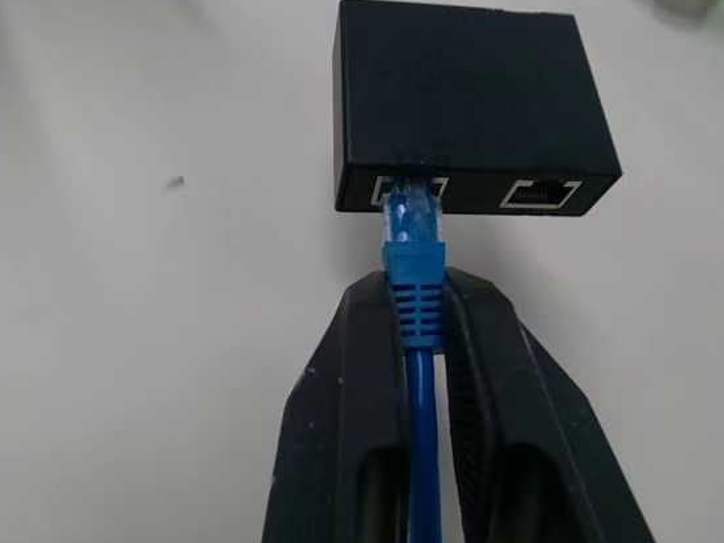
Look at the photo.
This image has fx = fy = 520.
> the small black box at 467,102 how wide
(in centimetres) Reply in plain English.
The small black box at 467,102 has a width of 5.8 cm.
